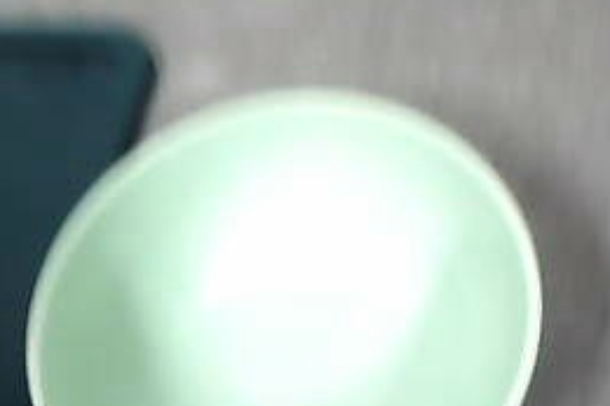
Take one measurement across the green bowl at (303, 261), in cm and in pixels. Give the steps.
Physical size: about 13.5 cm
Opposite edges: (28, 376), (539, 275)
Size in the image = sqrt((539 - 28)^2 + (376 - 275)^2) = 521 px
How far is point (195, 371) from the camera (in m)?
0.337
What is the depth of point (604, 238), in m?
0.324
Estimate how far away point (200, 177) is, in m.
0.325
